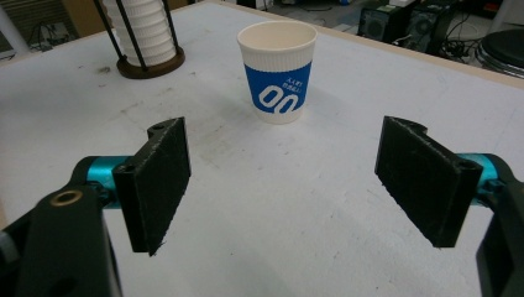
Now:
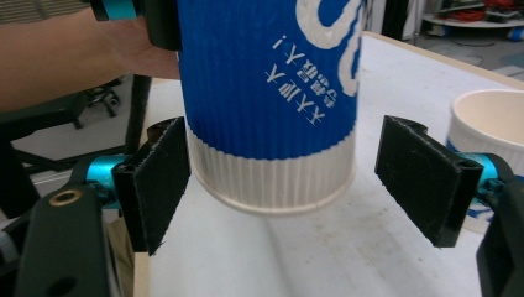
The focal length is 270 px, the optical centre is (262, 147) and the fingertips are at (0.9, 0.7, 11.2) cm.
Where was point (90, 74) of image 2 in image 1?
out of view
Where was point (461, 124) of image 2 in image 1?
[244, 47]
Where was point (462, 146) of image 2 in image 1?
[250, 63]
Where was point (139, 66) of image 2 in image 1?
out of view
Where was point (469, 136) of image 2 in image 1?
[252, 54]
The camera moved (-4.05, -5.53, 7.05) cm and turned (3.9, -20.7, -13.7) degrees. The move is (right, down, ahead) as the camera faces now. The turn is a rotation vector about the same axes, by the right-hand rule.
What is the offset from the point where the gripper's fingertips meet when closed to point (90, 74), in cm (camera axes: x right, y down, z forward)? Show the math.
In image 1: out of view, so can't triangulate
Depth: about 24.6 cm
Right of the camera = (x - centre x) * depth / focal length = (90 - 262) * 24.6 / 270 = -15.7 cm
Down from the camera = (y - centre y) * depth / focal length = (74 - 147) * 24.6 / 270 = -6.7 cm
From the fingertips = (right, down, depth) - fingertips = (-15.7, -6.7, 24.6) - (0.9, 0.7, 11.2) = (-16.6, -7.4, 13.4) cm
If I closed now, would that point be between the fingertips? no
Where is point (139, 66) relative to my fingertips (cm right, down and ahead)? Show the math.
In image 1: out of view, so can't triangulate
Depth: about 22.3 cm
Right of the camera: about -10.3 cm
Down from the camera: about -6.8 cm
From the fingertips = (right, down, depth) - fingertips = (-10.3, -6.8, 22.3) - (0.9, 0.7, 11.2) = (-11.2, -7.5, 11.1) cm
If I closed now, would that point be between the fingertips? no
